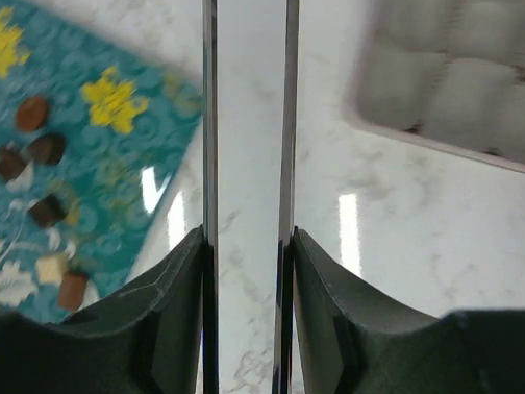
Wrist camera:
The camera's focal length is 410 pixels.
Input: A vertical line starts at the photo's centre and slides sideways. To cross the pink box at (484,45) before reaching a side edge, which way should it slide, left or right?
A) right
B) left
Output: A
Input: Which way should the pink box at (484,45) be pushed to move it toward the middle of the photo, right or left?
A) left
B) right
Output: A
